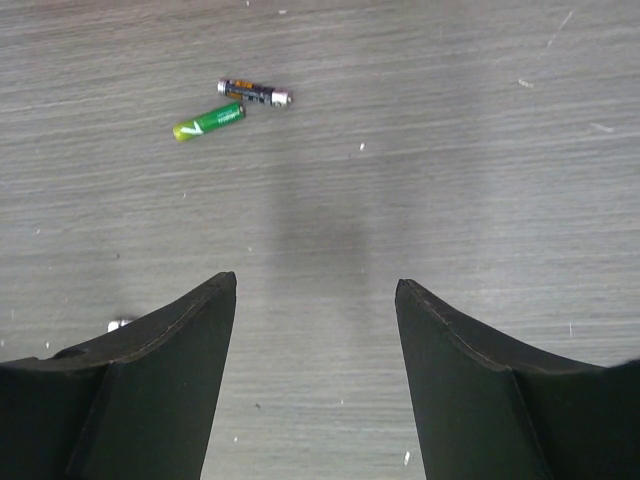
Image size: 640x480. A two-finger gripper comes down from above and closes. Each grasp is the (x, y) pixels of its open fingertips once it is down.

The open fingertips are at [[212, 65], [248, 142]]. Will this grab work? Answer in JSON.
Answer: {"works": true}

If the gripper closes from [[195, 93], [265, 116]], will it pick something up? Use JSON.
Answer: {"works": false, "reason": "slips"}

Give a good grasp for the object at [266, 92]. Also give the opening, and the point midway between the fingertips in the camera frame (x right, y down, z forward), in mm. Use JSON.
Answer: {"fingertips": [[218, 68], [241, 141]], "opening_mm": 45, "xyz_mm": [-54, -80, 231]}

